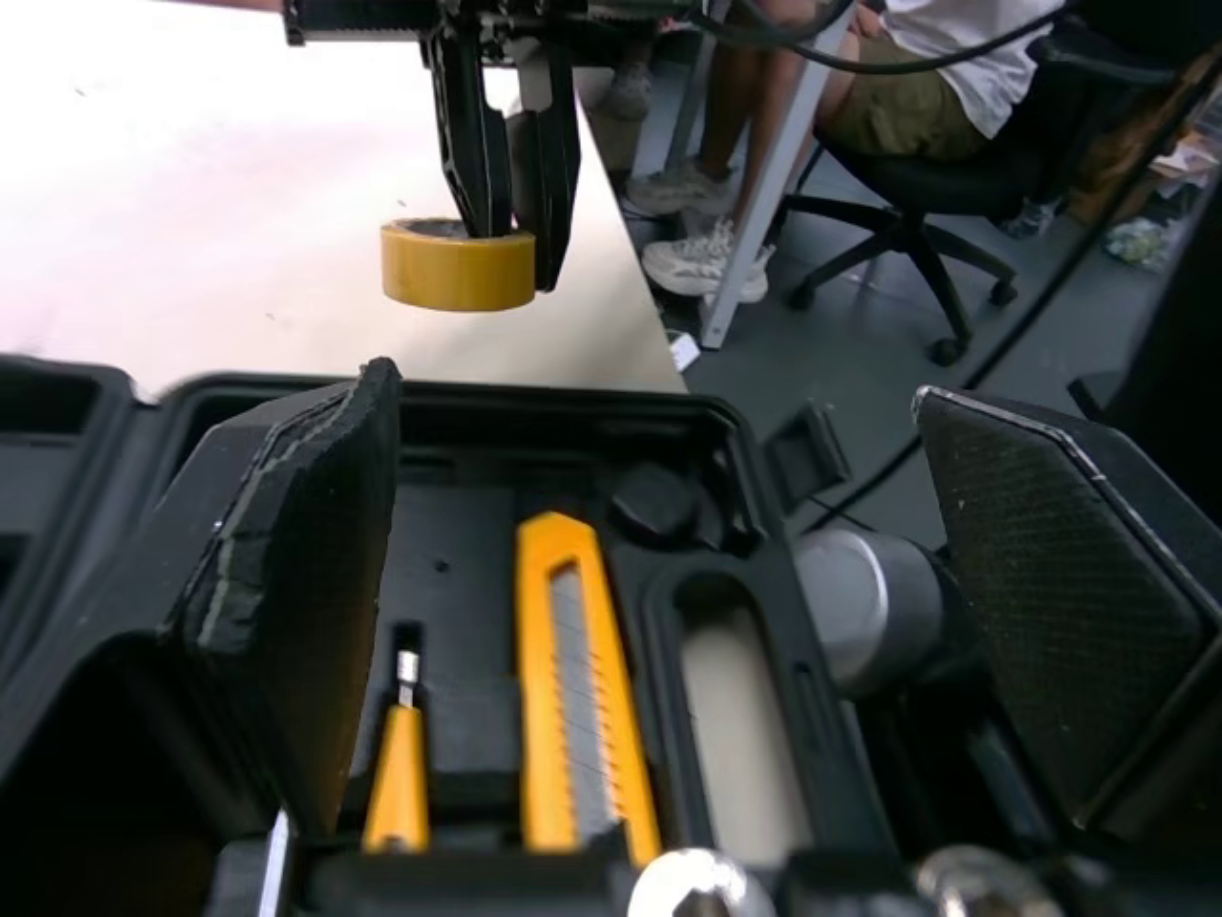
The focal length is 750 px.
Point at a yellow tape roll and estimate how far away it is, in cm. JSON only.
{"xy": [434, 268], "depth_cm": 22.5}
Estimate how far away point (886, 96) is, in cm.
125.9
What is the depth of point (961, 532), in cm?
9.0
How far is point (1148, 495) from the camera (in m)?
0.065
